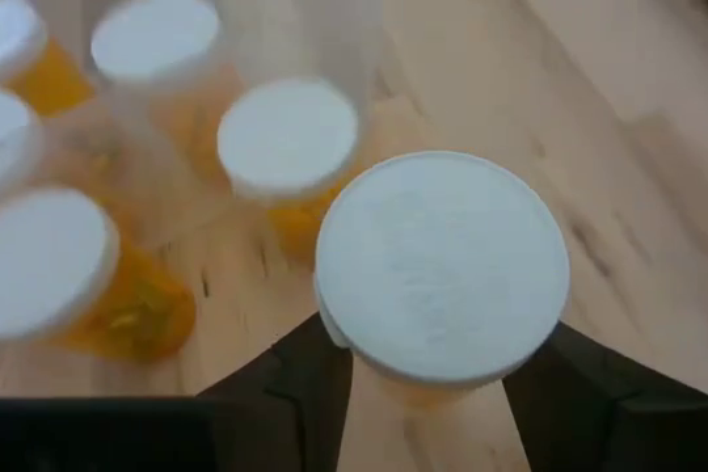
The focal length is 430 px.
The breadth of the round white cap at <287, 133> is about 44 mm.
